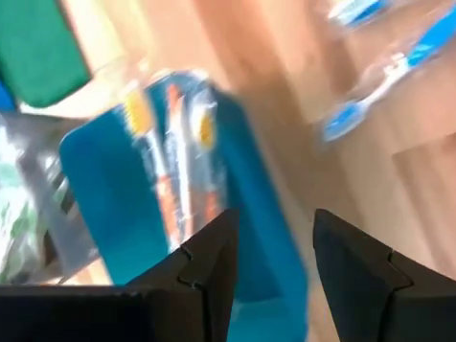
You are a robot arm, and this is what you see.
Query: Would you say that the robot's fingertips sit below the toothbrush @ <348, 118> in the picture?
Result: yes
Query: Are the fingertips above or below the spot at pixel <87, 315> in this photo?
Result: above
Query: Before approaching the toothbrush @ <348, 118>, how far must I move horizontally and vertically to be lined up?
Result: 2.2 in to the right; 0.8 in up
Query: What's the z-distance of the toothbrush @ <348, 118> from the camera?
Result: 8.2 in
